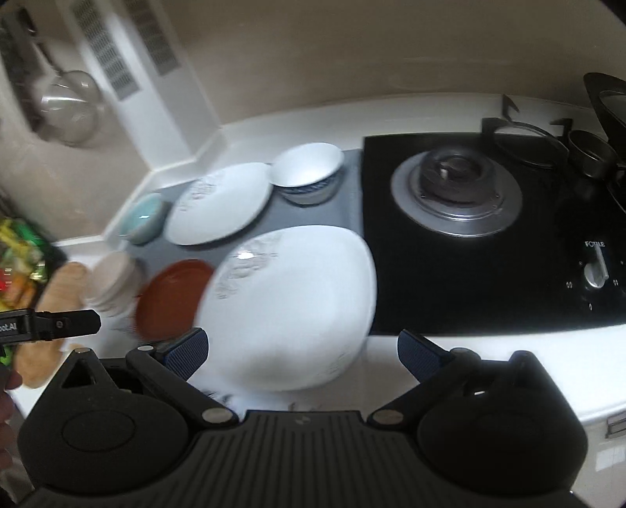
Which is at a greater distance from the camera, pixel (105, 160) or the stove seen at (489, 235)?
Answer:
Pixel (105, 160).
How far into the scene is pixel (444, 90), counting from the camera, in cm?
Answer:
48.7 centimetres.
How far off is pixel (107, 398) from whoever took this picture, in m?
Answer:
0.053 metres.
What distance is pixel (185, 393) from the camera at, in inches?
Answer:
2.5 inches.
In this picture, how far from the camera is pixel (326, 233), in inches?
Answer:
14.2 inches.
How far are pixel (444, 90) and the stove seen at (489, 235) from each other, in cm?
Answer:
37.2 centimetres.
